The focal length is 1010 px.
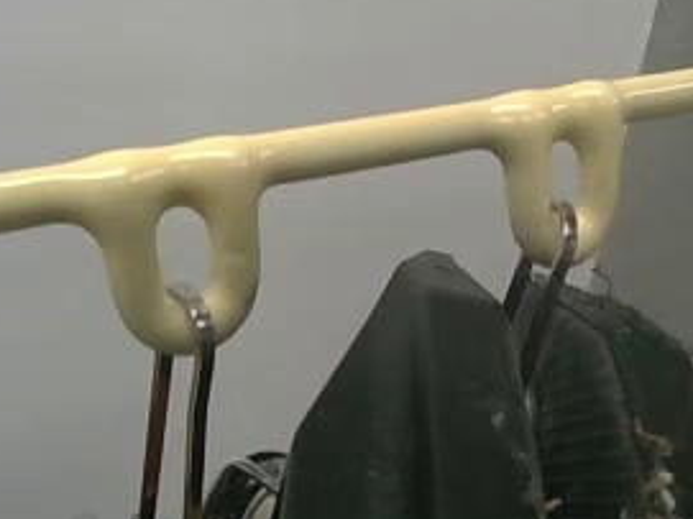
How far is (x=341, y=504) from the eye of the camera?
66 mm

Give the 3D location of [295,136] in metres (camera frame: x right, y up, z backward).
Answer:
(-0.005, 0.012, -0.098)

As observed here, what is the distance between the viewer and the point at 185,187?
0.095m

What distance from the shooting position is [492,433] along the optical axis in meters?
0.069

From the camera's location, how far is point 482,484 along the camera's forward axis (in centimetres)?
6.5

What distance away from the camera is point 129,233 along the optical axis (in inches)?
3.73

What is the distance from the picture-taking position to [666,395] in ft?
0.251

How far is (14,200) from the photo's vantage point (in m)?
0.092

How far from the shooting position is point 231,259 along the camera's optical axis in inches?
3.93

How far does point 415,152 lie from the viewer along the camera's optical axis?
0.103 meters

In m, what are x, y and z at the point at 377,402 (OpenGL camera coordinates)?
(0.002, -0.010, -0.073)
